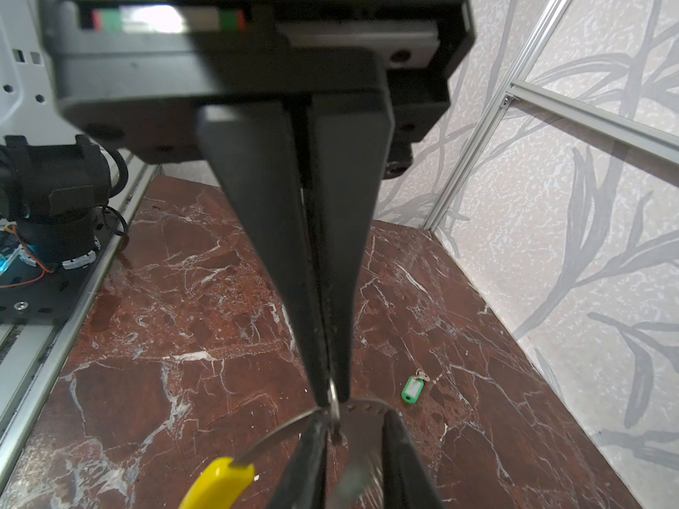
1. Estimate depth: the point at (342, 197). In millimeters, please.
It's roughly 73 mm from the lens.
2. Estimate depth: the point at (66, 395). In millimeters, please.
It's roughly 276 mm from the lens.
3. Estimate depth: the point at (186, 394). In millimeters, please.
It's roughly 311 mm from the lens.
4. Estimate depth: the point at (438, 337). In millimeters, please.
It's roughly 515 mm from the lens.
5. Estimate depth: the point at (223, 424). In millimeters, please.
It's roughly 301 mm from the lens.
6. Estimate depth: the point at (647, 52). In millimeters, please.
It's roughly 479 mm from the lens.
